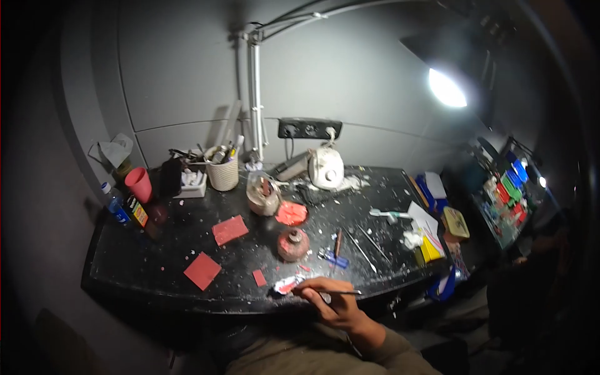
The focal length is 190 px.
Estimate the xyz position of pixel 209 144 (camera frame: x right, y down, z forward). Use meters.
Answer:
(-0.294, -0.179, 0.581)

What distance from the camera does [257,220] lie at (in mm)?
518

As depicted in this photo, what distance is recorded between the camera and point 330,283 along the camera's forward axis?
28.8 centimetres

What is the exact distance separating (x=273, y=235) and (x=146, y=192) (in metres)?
0.407

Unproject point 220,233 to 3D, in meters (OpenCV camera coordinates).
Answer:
(-0.194, 0.091, 0.460)

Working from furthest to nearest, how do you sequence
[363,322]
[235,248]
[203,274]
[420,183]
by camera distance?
[420,183], [235,248], [203,274], [363,322]

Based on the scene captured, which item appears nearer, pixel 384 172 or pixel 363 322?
pixel 363 322

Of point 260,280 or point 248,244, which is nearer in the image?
point 260,280

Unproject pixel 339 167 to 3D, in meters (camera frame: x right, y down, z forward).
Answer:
(0.137, -0.097, 0.604)

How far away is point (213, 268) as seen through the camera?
39.9cm

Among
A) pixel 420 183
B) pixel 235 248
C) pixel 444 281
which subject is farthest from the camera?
pixel 420 183

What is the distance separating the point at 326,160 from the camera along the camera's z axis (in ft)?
1.954

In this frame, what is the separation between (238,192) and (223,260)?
0.727 ft

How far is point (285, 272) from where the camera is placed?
42.4cm

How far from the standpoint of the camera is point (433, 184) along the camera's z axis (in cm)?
83.0

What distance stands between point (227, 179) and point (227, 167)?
42 millimetres

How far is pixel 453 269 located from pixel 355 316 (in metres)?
0.626

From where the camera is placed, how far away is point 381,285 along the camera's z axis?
16.83 inches

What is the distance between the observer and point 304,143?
27.05 inches

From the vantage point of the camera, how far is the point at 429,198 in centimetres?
78.2

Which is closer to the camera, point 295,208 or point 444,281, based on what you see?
point 295,208

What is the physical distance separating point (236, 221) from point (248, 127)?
0.297 metres

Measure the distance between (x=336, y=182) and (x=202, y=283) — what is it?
47.7 centimetres
